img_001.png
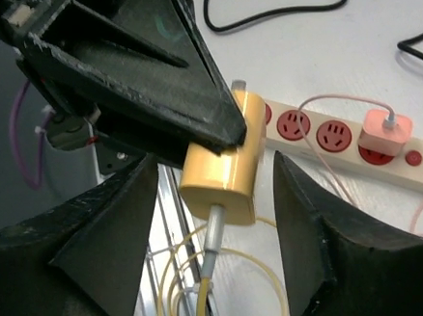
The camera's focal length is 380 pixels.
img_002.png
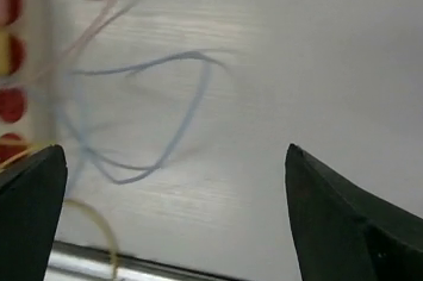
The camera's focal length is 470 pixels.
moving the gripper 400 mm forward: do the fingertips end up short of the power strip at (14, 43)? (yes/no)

no

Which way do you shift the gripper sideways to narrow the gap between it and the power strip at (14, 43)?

left

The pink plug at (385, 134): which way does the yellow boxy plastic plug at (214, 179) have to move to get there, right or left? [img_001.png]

right

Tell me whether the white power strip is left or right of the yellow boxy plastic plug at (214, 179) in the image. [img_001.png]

right

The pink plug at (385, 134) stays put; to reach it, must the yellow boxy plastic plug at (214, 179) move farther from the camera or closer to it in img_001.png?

farther

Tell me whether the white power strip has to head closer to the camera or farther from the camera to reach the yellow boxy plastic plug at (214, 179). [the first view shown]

closer

